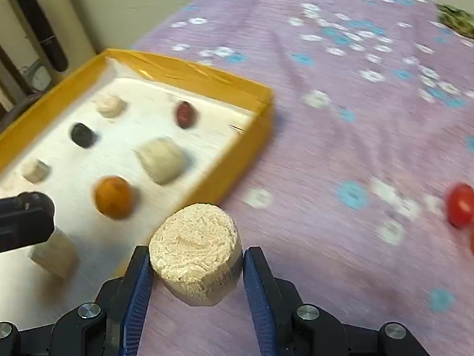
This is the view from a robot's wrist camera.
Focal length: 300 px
(1) I'm trying to figure out the layout here. Is the purple floral cloth @ (391, 107) on the left or the right of the orange fruit @ (114, 195) in the photo?
Solution: right
(2) On screen, must the purple floral cloth @ (391, 107) move down or up to reach the orange fruit @ (114, 195)?
Solution: down
(3) is the orange fruit @ (114, 195) narrow enough for a gripper opening of 0.06 m?
Solution: Yes.
